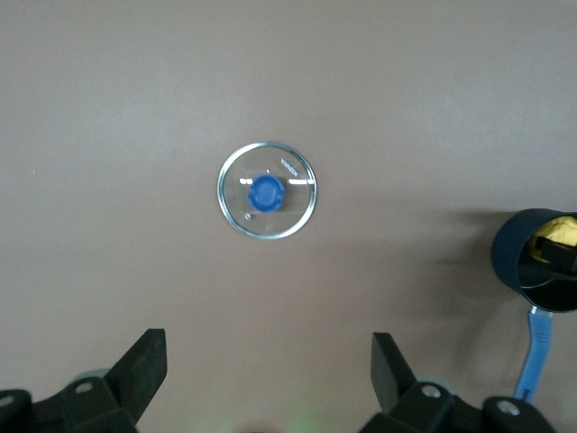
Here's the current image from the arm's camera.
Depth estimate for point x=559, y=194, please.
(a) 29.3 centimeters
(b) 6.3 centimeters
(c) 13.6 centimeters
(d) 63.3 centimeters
d
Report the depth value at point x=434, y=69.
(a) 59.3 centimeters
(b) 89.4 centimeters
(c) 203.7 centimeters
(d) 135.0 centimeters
a
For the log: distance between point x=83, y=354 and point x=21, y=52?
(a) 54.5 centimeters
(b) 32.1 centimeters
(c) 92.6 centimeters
a
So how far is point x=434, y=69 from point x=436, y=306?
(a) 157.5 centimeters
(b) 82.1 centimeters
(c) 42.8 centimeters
c
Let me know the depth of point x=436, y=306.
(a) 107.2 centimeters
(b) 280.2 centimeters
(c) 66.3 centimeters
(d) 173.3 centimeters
c
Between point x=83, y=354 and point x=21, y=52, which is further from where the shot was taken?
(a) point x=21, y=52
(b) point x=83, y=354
b
